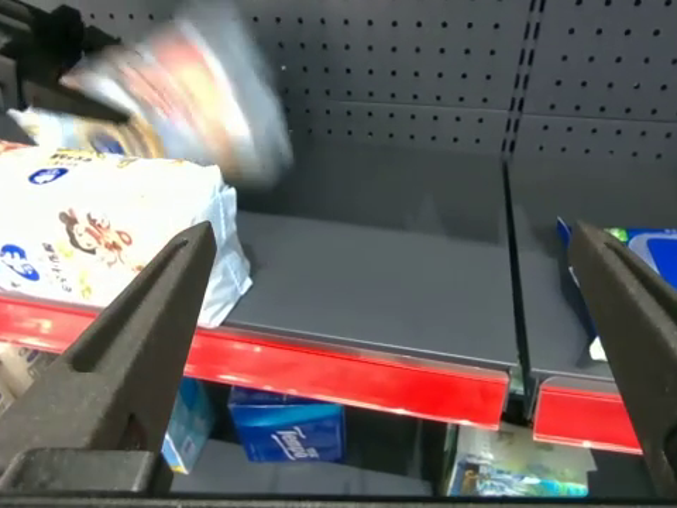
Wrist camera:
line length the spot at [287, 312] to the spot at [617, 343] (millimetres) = 273
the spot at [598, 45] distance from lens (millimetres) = 426
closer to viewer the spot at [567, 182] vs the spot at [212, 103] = spot at [212, 103]
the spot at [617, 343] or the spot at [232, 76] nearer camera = spot at [617, 343]
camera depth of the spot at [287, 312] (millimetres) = 351
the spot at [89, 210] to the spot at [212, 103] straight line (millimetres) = 139
